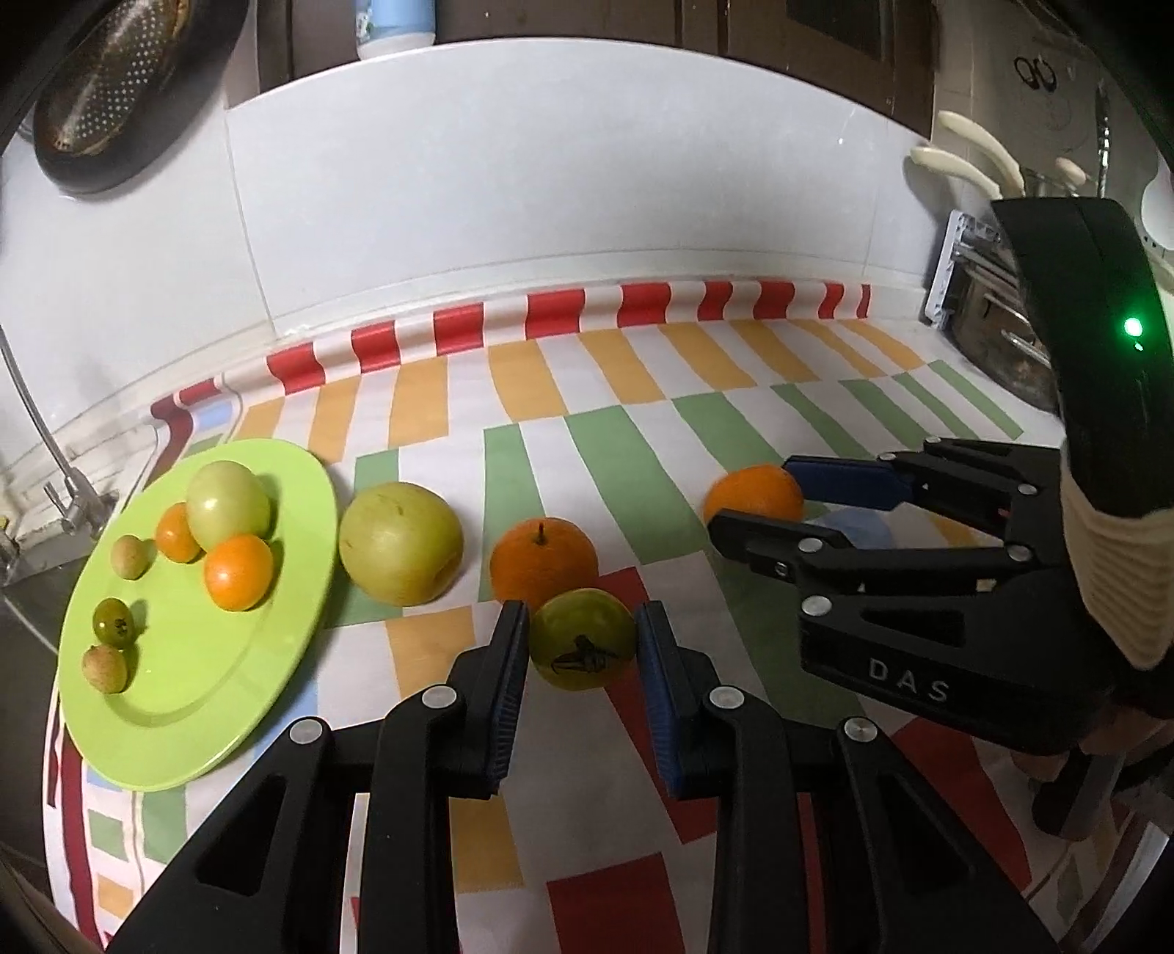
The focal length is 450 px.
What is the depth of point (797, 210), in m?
0.33
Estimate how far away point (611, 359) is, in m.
0.32
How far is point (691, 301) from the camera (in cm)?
34.9
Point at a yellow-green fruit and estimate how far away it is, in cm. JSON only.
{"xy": [580, 634], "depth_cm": 11.1}
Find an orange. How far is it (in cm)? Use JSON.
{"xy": [238, 568], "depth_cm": 15.1}
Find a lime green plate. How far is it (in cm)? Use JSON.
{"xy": [238, 671], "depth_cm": 13.6}
